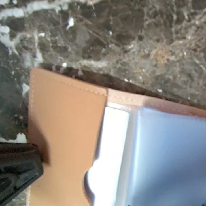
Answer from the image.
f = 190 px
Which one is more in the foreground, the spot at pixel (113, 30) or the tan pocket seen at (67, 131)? spot at pixel (113, 30)
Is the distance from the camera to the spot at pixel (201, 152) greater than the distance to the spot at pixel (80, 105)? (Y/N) N
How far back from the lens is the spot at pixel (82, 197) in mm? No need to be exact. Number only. 131
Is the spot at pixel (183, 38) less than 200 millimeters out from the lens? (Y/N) Y
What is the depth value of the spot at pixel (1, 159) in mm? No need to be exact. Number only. 122
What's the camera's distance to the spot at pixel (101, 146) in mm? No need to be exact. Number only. 119
